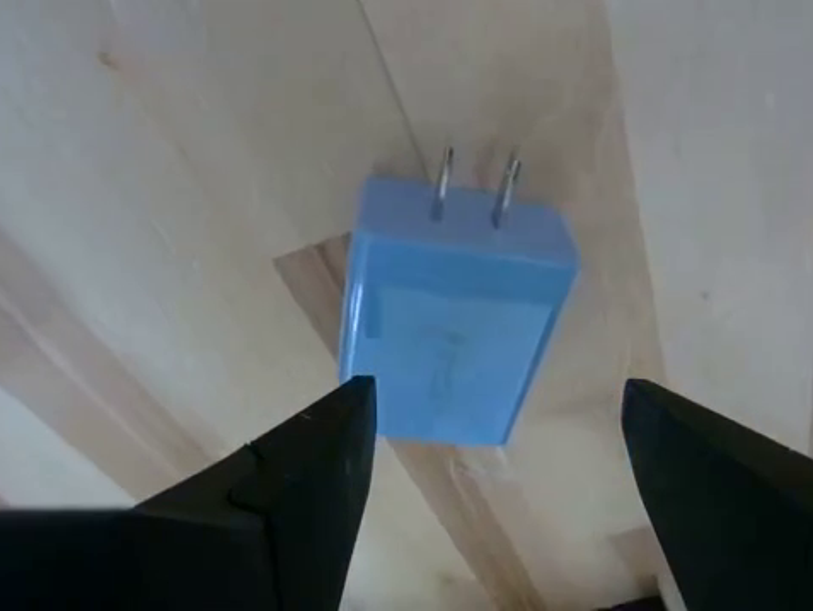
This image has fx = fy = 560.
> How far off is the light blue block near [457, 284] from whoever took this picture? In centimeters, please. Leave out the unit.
10.8
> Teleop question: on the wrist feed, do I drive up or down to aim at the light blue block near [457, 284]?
up
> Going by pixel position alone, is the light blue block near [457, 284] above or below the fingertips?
above
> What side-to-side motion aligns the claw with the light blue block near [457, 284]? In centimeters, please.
left 0.9
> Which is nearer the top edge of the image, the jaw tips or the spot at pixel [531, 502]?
the jaw tips
